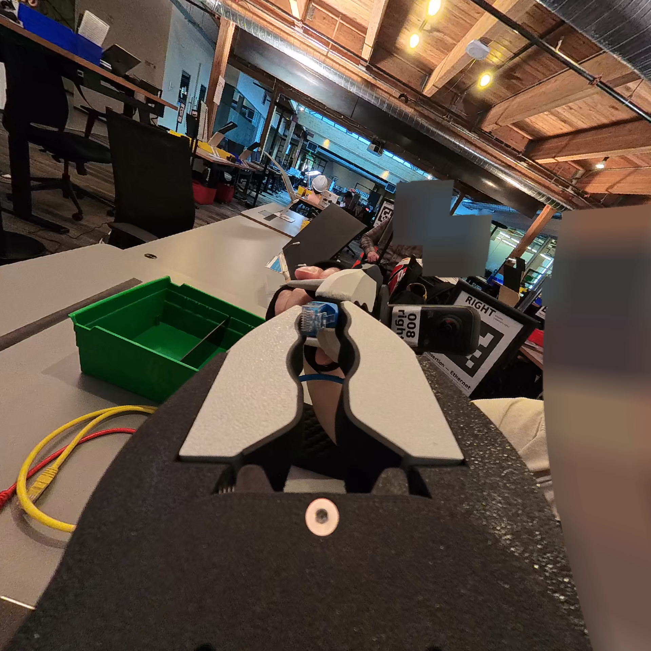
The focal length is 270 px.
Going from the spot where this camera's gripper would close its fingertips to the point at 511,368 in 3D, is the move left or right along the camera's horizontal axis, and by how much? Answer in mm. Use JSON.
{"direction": "right", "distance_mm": 1568}

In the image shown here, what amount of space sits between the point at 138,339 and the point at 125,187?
1045 millimetres

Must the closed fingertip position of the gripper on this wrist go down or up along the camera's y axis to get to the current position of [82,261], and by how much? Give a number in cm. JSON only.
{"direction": "up", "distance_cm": 14.2}

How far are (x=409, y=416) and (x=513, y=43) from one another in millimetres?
5333

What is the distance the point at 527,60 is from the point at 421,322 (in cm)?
535.5

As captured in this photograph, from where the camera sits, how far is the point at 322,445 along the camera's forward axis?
45.9 centimetres

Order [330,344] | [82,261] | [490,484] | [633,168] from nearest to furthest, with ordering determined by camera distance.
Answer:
[490,484]
[330,344]
[82,261]
[633,168]

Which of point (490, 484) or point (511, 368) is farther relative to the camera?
point (511, 368)

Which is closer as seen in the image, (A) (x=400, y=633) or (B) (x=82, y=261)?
(A) (x=400, y=633)

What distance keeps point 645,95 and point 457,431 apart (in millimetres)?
5495

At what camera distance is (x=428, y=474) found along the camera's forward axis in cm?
6.0

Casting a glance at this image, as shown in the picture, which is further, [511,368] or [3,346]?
[511,368]

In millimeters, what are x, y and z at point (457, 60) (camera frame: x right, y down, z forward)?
(1732, -3480, 3582)

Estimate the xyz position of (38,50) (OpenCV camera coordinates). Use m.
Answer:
(-1.581, -1.516, 1.506)

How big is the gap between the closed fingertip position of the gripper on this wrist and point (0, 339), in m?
0.537

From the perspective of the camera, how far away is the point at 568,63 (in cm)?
245.7

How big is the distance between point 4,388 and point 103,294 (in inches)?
10.89

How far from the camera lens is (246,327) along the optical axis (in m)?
0.571

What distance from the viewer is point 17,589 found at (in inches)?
8.89

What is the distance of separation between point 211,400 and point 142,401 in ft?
1.394

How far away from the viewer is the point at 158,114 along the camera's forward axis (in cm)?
238.3

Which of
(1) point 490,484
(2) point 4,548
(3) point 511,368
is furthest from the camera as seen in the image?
(3) point 511,368

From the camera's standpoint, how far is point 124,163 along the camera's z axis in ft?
3.766

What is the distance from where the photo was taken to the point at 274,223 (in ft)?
6.702

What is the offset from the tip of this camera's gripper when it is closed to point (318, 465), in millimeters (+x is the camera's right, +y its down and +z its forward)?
(-9, 230, 289)

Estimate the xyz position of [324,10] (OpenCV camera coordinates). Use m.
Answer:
(-0.014, -5.214, 4.524)

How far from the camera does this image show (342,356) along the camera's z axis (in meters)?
0.105
